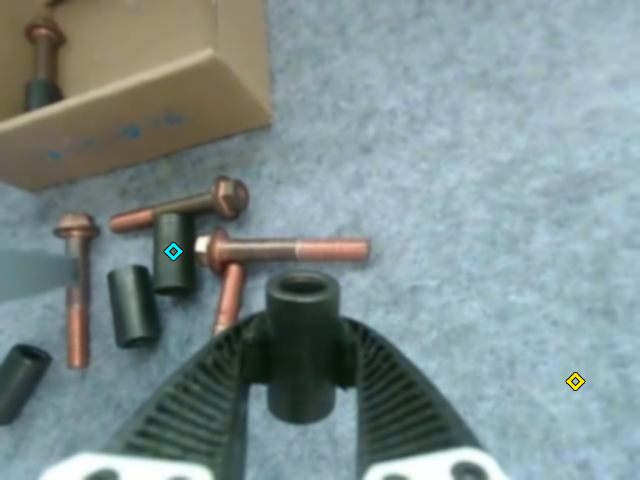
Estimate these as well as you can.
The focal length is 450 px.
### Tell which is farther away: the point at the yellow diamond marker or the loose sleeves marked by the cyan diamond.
the loose sleeves marked by the cyan diamond

